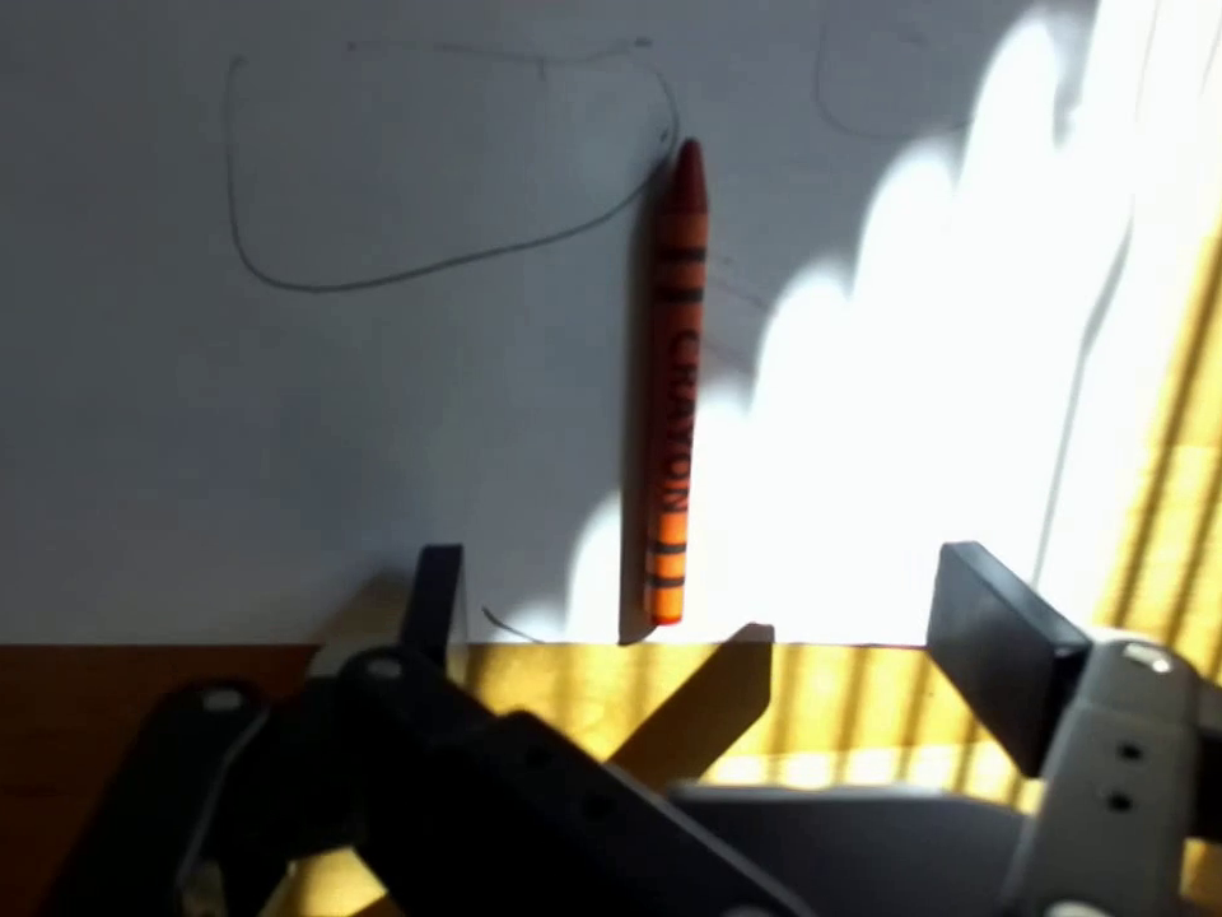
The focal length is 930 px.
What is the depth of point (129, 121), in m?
0.134
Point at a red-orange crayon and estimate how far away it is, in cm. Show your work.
Pixel: (679, 369)
Edge pixels: (657, 624), (688, 140)
Size in pixels = √((688 - 657)² + (624 - 140)²) = 485 px
True size ≈ 8.3 cm
Depth = focal length × true size / size in pixels = 930 × 8.3 / 485 = 15.9 cm
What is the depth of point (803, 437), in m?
0.170
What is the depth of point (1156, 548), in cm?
19.4
